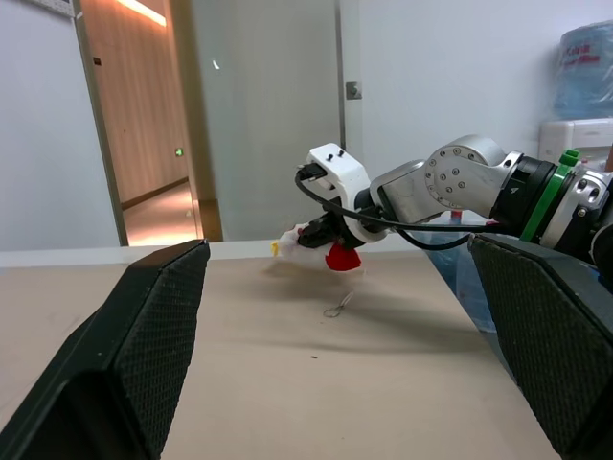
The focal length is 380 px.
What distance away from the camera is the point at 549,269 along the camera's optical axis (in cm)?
7.1

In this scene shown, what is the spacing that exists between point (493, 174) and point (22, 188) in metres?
0.942

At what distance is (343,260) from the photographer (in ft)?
1.442

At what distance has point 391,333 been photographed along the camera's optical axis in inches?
13.53

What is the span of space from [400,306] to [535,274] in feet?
1.066

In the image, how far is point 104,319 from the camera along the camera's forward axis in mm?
62

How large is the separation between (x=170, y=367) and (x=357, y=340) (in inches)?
11.16

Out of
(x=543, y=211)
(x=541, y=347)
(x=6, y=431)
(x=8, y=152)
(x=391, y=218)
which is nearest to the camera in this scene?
(x=6, y=431)

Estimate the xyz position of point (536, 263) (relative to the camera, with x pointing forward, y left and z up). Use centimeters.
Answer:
(7.4, -4.5, -0.7)

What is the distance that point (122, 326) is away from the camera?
0.199 feet

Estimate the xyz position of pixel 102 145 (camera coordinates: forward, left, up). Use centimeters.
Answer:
(103.5, 56.6, 23.5)

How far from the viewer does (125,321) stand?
0.062m

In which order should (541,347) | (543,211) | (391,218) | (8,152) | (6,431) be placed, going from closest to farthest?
1. (6,431)
2. (541,347)
3. (543,211)
4. (391,218)
5. (8,152)

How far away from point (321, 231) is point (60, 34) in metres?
0.957

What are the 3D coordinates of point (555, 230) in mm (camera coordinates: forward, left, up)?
(278, -185, 0)

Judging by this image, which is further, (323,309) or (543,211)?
(323,309)

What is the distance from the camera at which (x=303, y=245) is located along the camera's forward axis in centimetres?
45.7

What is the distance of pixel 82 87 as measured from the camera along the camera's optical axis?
983 mm

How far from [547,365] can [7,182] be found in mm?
1013

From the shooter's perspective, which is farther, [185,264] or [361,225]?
[361,225]

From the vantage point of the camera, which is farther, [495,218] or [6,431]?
[495,218]

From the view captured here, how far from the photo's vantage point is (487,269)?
3.59 inches

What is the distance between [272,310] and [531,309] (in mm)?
340
